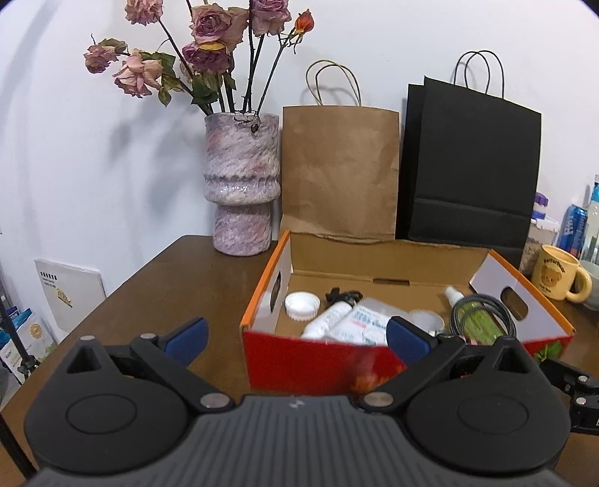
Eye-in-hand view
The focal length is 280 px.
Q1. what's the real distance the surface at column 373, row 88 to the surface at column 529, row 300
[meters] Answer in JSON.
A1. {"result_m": 0.437}

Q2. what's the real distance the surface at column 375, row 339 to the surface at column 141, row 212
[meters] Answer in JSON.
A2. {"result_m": 0.602}

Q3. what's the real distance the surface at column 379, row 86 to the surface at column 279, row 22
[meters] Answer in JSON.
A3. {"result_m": 0.243}

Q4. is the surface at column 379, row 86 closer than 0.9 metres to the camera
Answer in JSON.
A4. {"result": true}

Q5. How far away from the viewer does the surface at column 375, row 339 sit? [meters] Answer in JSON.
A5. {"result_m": 0.227}

